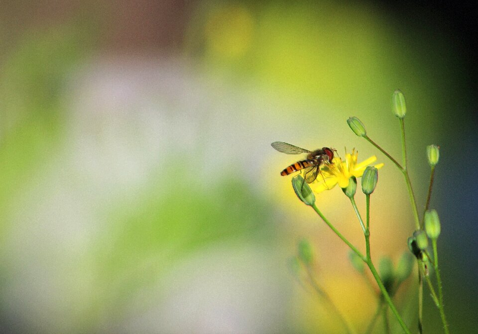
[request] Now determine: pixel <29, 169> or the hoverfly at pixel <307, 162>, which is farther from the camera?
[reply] Of pixel <29, 169> and the hoverfly at pixel <307, 162>, the one sitting further away is pixel <29, 169>.
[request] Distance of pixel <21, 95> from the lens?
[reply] Pixel <21, 95> appears at a camera distance of 15.2 cm.
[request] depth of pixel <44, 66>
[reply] From the look of it, pixel <44, 66> is 15.4 cm from the camera.
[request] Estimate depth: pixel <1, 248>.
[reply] The camera is separated from pixel <1, 248> by 15.0 cm.
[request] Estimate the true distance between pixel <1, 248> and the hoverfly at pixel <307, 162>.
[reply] The segment joining pixel <1, 248> and the hoverfly at pixel <307, 162> has a length of 8.7 cm.
